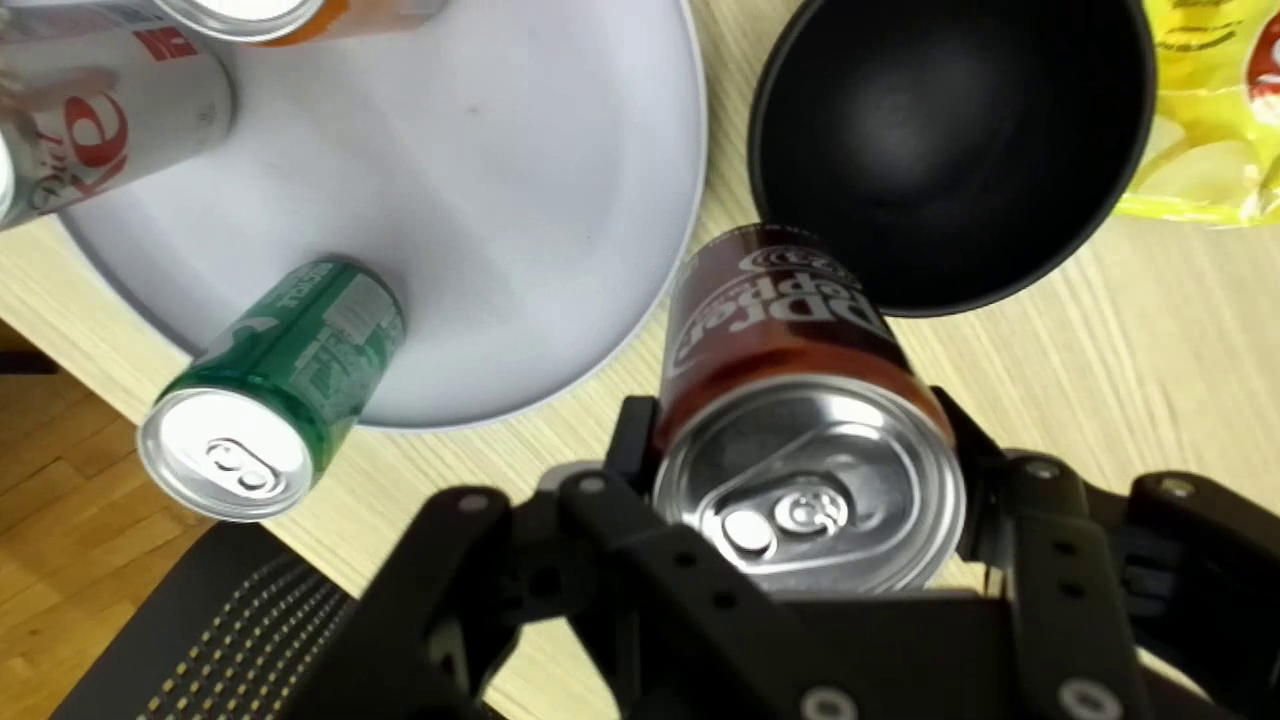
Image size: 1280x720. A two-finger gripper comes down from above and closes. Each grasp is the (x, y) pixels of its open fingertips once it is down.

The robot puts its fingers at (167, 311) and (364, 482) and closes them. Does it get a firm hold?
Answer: Yes

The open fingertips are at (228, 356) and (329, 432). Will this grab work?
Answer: No

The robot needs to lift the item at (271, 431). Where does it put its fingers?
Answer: [[169, 340], [361, 467]]

